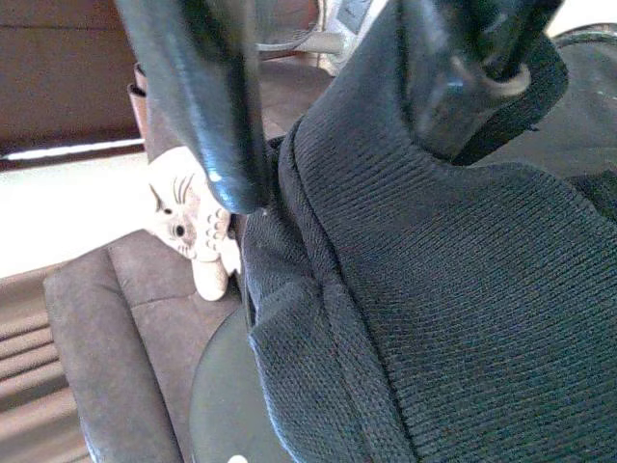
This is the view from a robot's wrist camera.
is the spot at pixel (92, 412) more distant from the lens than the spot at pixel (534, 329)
Yes.
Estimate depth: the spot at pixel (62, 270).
1037 millimeters.
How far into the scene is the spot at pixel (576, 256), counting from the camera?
74 millimeters.
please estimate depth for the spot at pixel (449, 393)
69 millimeters.
